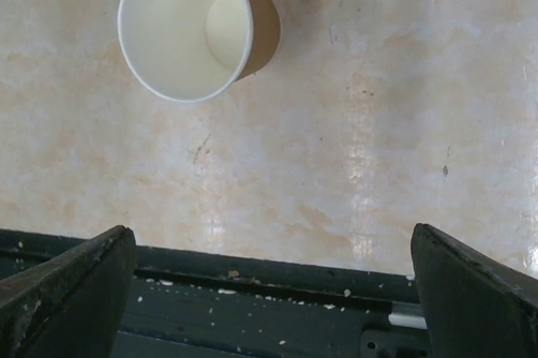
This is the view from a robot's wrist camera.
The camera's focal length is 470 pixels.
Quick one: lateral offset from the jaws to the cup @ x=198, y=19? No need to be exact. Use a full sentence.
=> Laterally, the cup @ x=198, y=19 lies away from the gripper tips by 6 centimeters to the left.
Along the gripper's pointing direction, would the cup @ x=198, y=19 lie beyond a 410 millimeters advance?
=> No
